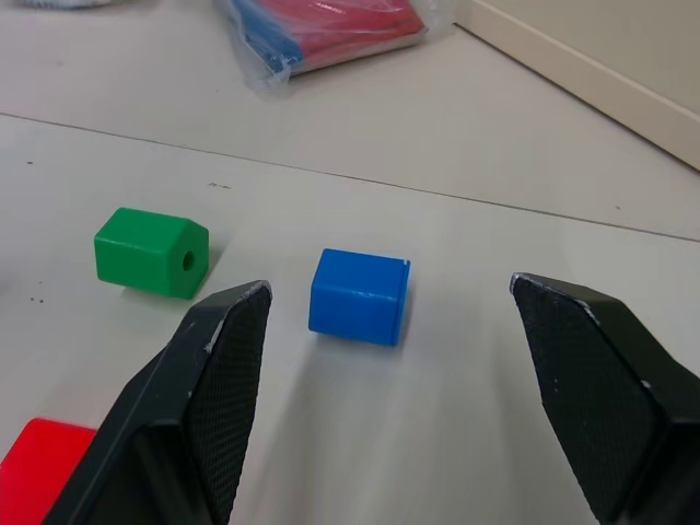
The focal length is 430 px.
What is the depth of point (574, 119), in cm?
24.8
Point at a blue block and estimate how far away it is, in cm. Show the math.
Pixel: (361, 296)
Opposite edges: (311, 290), (405, 304)
Size in the image = √((405 - 311)² + (304 - 290)²) = 95 px
Physical size ≈ 2.9 cm
Depth = focal length × physical size / size in the image = 430 × 2.9 / 95 = 13.1 cm
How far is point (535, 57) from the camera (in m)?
0.270
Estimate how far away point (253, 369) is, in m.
0.088
